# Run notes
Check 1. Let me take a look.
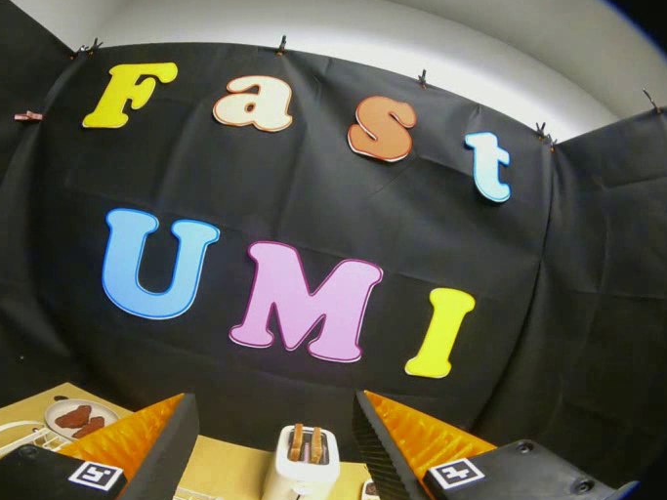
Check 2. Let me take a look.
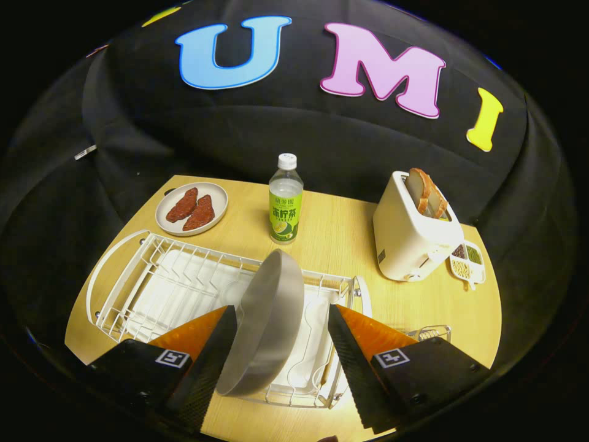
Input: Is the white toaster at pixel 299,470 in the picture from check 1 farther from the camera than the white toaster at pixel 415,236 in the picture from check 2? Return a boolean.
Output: true
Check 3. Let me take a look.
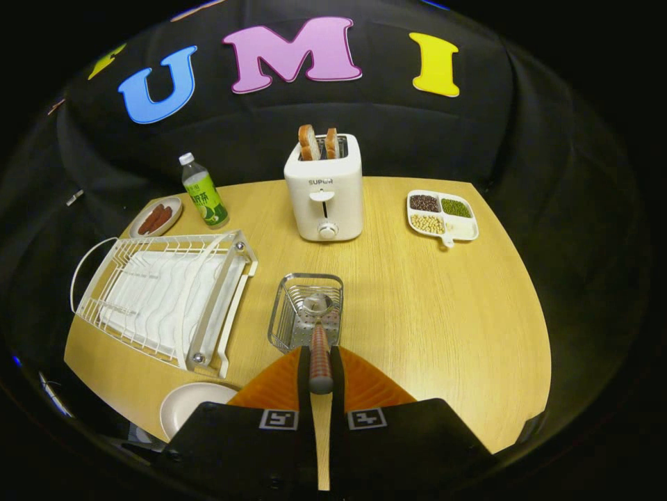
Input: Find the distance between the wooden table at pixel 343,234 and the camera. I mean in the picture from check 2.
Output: 45.0 cm
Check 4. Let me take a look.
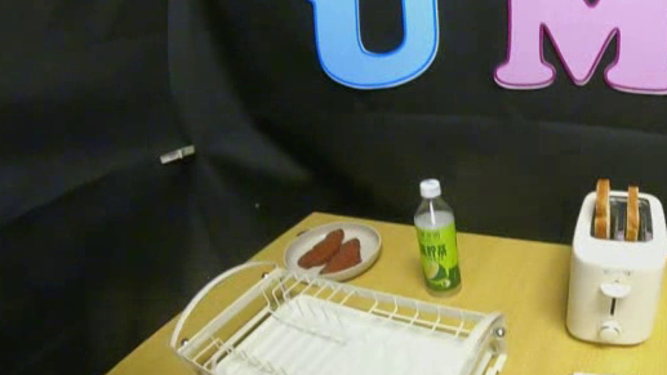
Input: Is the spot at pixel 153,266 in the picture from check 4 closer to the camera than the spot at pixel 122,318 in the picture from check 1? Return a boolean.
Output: false
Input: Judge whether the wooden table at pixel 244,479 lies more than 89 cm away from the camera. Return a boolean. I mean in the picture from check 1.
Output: false
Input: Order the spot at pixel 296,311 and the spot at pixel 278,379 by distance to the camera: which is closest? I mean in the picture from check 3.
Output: the spot at pixel 278,379
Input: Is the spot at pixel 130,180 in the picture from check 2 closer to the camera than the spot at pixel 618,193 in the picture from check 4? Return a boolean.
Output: false
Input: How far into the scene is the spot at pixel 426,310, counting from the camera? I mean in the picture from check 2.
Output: 30.0 cm
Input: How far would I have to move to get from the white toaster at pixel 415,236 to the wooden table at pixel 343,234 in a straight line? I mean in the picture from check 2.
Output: 19.1 cm
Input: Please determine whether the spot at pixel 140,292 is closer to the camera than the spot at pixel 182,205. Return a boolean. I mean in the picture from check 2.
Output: true
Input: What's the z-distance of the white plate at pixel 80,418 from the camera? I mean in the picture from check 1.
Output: 47.4 cm
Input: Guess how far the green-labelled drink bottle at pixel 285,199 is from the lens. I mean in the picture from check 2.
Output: 32.4 cm
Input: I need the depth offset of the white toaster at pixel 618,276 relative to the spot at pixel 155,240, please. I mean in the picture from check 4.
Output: -71.4 cm
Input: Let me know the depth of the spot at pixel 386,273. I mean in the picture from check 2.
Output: 35.3 cm
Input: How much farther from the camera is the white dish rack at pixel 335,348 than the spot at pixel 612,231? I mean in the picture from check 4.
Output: 12.0 cm
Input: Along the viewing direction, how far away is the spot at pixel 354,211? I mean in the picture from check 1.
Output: 83.8 cm
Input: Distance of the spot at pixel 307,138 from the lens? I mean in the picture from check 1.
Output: 84.3 cm
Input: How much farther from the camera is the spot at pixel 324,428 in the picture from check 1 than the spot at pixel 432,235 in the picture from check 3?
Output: 35.7 cm
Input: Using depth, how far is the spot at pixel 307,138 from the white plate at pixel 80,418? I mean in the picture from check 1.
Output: 103.4 cm
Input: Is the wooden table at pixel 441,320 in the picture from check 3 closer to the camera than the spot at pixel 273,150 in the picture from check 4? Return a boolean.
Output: true
